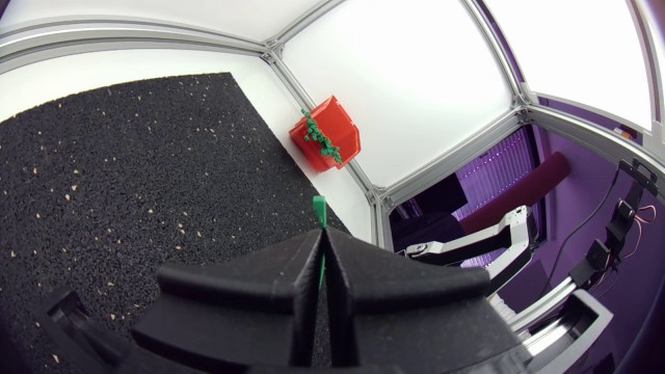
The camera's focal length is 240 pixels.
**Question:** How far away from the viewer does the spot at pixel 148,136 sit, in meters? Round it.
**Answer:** 0.21m

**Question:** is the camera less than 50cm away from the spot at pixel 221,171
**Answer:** Yes

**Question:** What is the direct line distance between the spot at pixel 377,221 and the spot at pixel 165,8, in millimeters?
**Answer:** 802mm

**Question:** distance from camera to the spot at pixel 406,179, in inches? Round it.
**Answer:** 34in

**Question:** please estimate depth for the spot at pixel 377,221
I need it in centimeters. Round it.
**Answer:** 75cm

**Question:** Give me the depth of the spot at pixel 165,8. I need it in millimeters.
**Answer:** 267mm

